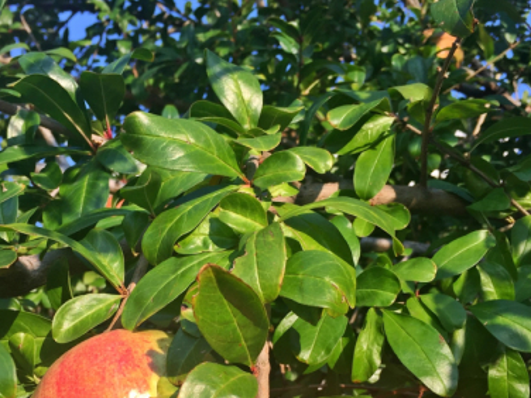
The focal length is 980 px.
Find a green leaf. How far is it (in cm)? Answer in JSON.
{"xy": [178, 146], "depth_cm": 42.4}
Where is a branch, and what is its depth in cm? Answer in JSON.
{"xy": [390, 195], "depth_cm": 54.6}
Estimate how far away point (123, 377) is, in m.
0.386
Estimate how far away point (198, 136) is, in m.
0.431
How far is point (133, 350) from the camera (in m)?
0.396
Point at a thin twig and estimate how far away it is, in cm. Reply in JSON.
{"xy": [431, 112], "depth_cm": 50.6}
